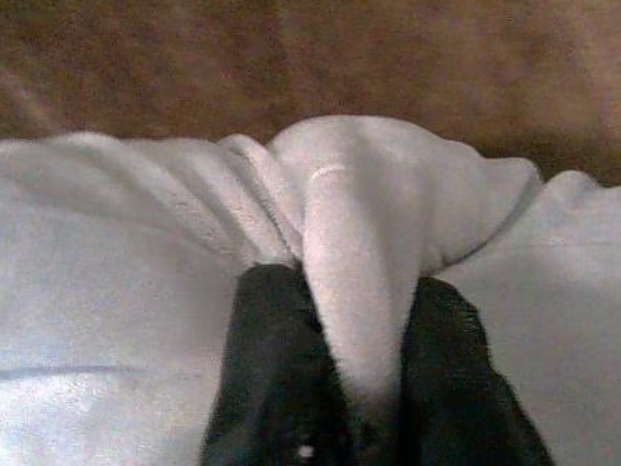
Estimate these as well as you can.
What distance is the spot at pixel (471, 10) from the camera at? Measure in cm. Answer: 23.4
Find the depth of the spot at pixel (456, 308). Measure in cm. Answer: 7.0
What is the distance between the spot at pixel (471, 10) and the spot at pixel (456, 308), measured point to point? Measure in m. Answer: 0.199
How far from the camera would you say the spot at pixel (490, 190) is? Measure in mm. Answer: 123
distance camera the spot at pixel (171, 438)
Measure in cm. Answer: 8.0
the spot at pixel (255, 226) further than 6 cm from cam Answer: Yes.
